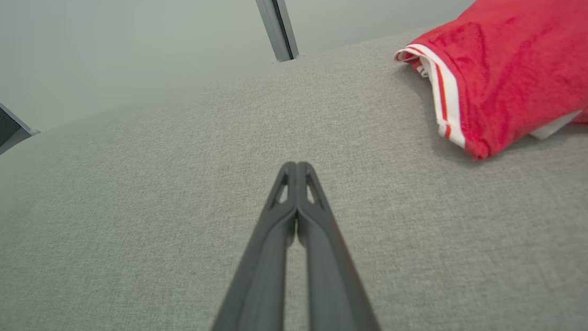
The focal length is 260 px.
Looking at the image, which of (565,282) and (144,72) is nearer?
(565,282)

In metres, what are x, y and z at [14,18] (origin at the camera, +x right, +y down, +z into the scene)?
(-0.750, -0.392, 0.638)

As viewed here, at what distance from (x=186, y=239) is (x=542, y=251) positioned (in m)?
0.233

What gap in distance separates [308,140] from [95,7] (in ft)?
2.402

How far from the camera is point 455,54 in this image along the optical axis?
201 mm

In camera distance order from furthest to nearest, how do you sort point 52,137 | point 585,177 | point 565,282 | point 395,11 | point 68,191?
point 395,11 > point 52,137 > point 68,191 > point 585,177 > point 565,282

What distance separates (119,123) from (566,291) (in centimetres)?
52.4

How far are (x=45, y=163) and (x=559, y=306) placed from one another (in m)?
0.582

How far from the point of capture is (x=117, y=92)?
79.2 centimetres

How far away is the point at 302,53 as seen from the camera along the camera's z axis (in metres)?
0.664

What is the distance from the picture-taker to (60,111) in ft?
2.827

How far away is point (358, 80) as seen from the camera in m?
0.291

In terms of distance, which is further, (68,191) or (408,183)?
(68,191)

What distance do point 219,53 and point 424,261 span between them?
69.5 centimetres

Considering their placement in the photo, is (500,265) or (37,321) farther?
(37,321)

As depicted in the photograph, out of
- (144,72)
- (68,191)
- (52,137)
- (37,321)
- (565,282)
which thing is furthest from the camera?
(144,72)

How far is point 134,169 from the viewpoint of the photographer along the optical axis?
0.289 metres

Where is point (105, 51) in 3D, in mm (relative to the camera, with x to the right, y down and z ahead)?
(-523, -316, 697)

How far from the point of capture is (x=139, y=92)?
784mm

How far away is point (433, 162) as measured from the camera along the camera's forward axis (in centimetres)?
18.9

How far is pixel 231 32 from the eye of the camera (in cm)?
63.9

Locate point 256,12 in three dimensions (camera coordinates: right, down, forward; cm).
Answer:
(-9.1, -36.8, 60.4)

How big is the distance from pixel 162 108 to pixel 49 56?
64.0cm
